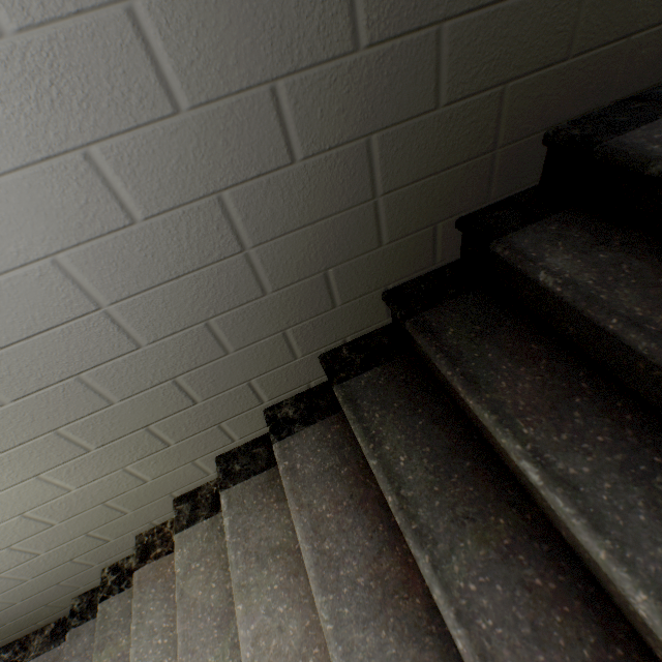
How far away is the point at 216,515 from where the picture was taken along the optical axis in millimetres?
1492

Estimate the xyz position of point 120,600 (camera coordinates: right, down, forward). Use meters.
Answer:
(-1.06, 1.35, 1.66)

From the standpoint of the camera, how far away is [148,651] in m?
1.36

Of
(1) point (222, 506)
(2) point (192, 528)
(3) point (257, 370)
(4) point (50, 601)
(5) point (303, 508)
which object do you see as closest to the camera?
(5) point (303, 508)

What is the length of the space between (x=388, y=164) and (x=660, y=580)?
3.38 ft

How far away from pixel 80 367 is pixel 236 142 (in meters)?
0.77

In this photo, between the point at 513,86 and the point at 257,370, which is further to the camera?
the point at 257,370

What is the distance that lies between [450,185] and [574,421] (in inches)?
28.8

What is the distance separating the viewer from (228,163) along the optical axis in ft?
2.50

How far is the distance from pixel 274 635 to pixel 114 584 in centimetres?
121

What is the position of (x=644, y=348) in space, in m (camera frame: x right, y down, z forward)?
(0.65, 0.04, 0.69)

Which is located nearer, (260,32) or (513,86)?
(260,32)

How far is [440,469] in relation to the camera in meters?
0.93

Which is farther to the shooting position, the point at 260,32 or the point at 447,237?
the point at 447,237

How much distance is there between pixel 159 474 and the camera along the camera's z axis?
142 cm

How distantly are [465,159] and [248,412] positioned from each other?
3.90 feet

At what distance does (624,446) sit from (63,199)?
131 centimetres

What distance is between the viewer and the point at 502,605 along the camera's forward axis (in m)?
0.72

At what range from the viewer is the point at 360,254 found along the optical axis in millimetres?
1063

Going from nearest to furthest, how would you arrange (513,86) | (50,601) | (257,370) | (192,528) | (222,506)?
(513,86), (257,370), (222,506), (192,528), (50,601)

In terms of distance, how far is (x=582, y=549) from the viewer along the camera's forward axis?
0.71m

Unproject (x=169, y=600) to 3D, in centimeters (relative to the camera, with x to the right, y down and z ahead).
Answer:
(-72, 119, 146)

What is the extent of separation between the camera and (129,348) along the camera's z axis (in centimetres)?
98
